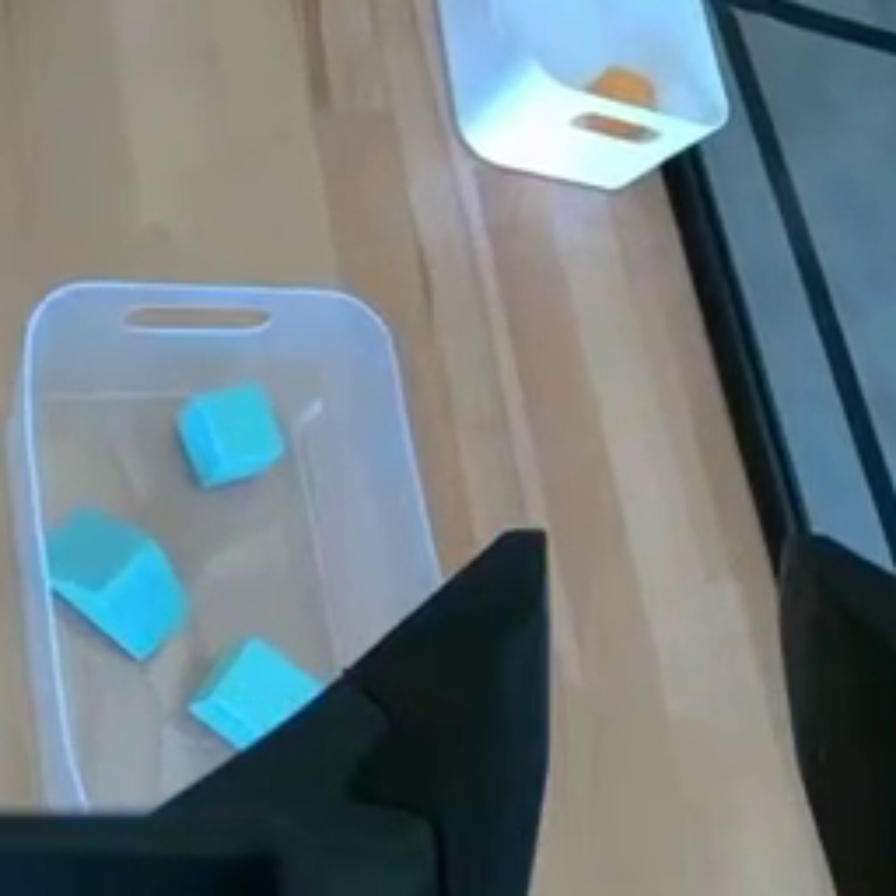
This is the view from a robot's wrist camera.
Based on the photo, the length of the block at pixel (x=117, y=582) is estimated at 2.3 inches.
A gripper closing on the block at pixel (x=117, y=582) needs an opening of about 1.4 inches.
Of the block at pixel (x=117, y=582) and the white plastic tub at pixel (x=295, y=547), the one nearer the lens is the block.
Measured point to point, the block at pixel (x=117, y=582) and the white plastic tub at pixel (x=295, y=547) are 3.6 inches apart.
